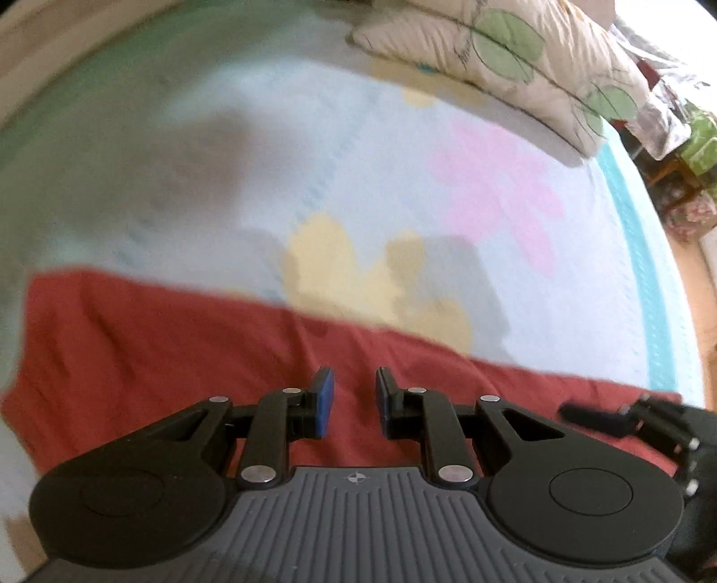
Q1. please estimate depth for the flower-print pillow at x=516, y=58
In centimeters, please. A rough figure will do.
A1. Approx. 40 cm.

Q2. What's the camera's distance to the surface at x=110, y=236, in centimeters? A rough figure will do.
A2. Approx. 28 cm.

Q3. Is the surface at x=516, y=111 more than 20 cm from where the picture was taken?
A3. Yes.

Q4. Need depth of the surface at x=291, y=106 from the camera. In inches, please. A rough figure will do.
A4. Approx. 16 in.

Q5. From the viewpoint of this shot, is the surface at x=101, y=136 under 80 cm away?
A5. Yes.

